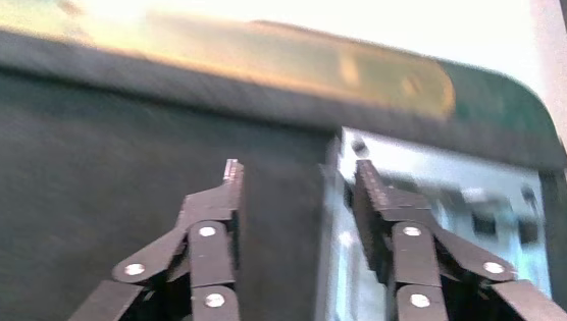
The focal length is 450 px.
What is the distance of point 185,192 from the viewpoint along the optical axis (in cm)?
21.2

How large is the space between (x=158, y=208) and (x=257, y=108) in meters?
0.073

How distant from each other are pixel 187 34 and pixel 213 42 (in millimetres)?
15

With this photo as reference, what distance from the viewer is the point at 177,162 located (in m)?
0.216

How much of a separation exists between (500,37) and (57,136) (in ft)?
0.987

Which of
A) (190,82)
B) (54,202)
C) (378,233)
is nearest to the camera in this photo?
(378,233)

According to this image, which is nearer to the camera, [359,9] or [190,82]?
[190,82]

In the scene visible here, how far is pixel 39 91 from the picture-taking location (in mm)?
211

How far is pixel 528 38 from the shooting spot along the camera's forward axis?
0.334m

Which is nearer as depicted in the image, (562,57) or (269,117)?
(269,117)

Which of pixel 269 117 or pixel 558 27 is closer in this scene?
pixel 269 117

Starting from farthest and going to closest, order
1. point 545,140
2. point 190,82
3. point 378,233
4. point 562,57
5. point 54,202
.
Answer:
point 562,57, point 545,140, point 190,82, point 54,202, point 378,233

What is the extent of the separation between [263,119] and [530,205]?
0.163 m

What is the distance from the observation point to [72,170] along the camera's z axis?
0.201 m

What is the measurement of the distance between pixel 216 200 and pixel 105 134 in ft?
0.387

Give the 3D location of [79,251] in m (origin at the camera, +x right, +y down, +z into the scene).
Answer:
(-0.088, 0.039, 0.188)

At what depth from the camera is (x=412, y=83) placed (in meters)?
0.272

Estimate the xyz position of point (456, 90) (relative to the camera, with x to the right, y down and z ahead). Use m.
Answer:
(0.107, -0.044, 0.279)

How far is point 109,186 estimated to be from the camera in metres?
0.203

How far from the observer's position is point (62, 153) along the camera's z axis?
0.202 meters

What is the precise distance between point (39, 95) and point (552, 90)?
327mm

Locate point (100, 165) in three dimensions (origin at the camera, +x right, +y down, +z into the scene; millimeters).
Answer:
(-86, 2, 205)

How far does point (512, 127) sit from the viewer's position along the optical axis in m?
0.277
